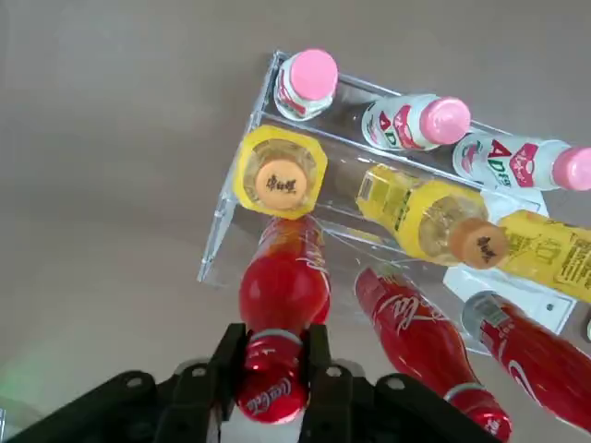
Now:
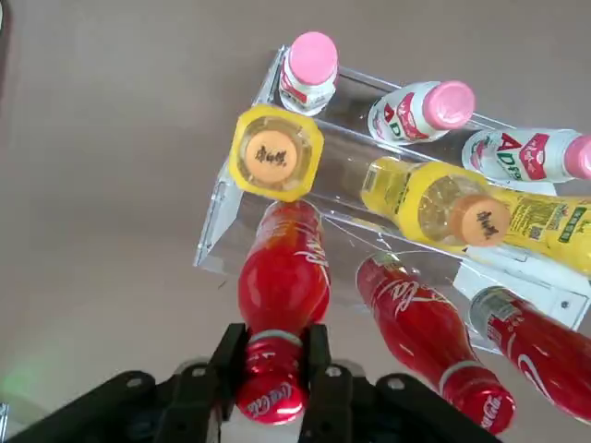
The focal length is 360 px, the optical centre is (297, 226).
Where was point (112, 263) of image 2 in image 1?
[106, 268]
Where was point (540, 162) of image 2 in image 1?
[529, 172]
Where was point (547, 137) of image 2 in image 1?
[536, 147]
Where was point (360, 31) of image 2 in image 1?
[354, 35]
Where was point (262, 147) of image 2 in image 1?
[273, 176]
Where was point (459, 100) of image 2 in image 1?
[455, 117]
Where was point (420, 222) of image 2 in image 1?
[420, 241]
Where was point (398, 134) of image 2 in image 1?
[393, 143]
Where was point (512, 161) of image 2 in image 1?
[503, 169]
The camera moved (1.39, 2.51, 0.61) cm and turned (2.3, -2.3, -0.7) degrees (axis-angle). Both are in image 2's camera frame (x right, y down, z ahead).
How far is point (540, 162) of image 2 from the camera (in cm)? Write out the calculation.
Same point in image 1: (529, 172)
Lens distortion: small
Corrected for the turn = (529, 172) rotated by (-2.3, 2.3, 0.7) degrees = (549, 188)
Parallax in y = 188 - 162 = 26 px
Pixels from centre = 188 - 226 = -38 px
Depth = (focal length * move down - pixels from centre * move ahead) / parallax = (360 * 2.51 - (-38) * 0.61) / 26 = (903.6 - (-23.18)) / 26 = 926.78 / 26 = 35.6 cm
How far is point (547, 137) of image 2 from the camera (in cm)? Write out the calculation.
Same point in image 1: (536, 147)
Lens distortion: small
Corrected for the turn = (536, 147) rotated by (-2.3, 2.3, 0.7) degrees = (556, 163)
Parallax in y = 163 - 137 = 26 px
Pixels from centre = 163 - 226 = -63 px
Depth = (focal length * move down - pixels from centre * move ahead) / parallax = (360 * 2.51 - (-63) * 0.61) / 26 = (903.6 - (-38.43)) / 26 = 942.03 / 26 = 36.2 cm
